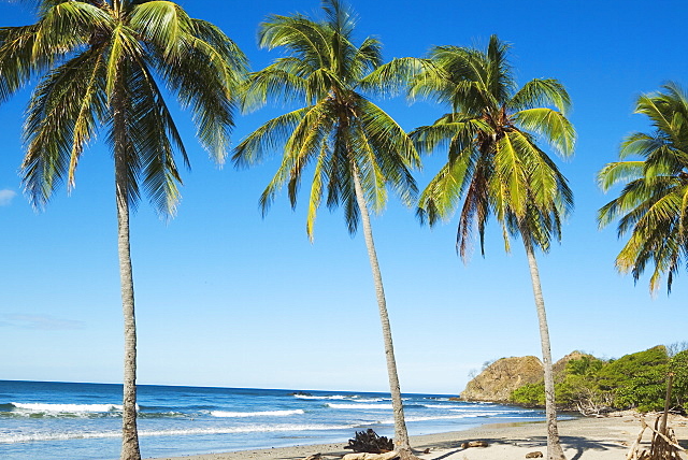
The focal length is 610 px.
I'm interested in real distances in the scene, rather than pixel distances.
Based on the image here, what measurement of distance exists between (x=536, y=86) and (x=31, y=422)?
2862cm

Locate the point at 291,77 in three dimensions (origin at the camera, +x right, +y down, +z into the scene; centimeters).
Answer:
(-128, -376, 1472)

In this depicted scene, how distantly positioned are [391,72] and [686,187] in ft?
28.3

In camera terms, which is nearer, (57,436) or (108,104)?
(108,104)

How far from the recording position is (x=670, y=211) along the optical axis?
16572 mm

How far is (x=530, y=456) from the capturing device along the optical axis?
15976mm

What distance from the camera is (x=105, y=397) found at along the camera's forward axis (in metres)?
71.5

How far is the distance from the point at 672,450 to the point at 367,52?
1187cm

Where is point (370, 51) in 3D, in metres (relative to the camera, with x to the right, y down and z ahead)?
(0.68, -4.66, 15.45)

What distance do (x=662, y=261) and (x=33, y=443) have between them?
71.6 ft

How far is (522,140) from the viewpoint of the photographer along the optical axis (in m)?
14.7

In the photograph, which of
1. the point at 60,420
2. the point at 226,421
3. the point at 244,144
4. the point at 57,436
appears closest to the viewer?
the point at 244,144

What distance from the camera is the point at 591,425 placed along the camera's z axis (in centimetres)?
2934

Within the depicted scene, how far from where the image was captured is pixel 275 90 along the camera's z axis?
49.1ft

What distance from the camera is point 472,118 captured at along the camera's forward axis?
14898 mm

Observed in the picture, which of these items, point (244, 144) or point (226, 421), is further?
point (226, 421)

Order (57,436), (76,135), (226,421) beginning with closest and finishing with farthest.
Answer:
(76,135) → (57,436) → (226,421)

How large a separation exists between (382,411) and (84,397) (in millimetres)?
33517

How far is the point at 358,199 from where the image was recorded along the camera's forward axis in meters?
14.9

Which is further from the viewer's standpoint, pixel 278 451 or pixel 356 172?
pixel 278 451

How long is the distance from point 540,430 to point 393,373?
1636cm

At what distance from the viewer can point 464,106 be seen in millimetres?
15655

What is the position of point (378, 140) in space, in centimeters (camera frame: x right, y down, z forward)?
(88, -227, 1505)
